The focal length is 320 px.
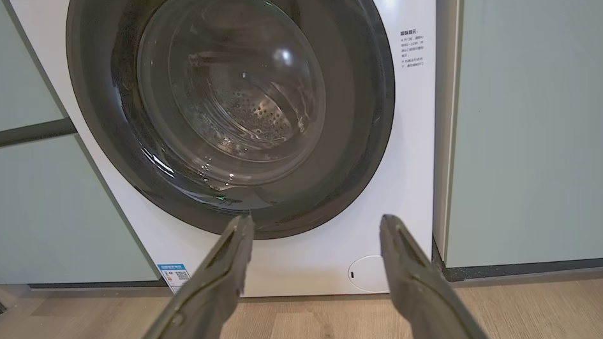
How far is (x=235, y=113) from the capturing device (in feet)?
1.762

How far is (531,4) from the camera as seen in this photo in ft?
1.318

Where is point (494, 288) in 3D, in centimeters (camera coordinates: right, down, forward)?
(42.0, 26.1, 66.2)

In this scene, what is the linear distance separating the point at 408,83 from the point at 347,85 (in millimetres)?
91

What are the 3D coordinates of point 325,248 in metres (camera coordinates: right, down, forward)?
(0.047, 0.157, 0.626)

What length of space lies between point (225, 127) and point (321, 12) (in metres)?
0.251

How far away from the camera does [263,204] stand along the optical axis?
0.565 meters

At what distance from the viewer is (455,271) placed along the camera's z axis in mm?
639

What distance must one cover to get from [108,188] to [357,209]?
491 millimetres

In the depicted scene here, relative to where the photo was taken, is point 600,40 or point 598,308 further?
point 598,308

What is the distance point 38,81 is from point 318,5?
0.491 meters

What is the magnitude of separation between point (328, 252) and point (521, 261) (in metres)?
0.390

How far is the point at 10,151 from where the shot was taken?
2.043 ft

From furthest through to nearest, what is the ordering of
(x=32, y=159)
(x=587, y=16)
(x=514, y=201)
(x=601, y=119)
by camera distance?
(x=32, y=159)
(x=514, y=201)
(x=601, y=119)
(x=587, y=16)

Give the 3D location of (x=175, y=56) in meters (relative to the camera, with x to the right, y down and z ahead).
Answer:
(-0.198, -0.177, 0.497)

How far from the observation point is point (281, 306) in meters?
0.728

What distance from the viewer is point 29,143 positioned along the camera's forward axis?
606mm

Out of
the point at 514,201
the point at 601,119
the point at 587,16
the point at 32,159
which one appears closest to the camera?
the point at 587,16

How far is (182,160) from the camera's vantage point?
0.574m

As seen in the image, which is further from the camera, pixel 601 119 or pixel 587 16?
pixel 601 119

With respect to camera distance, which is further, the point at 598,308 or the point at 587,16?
the point at 598,308

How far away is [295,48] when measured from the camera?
1.498ft

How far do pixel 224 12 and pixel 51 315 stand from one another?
954 mm
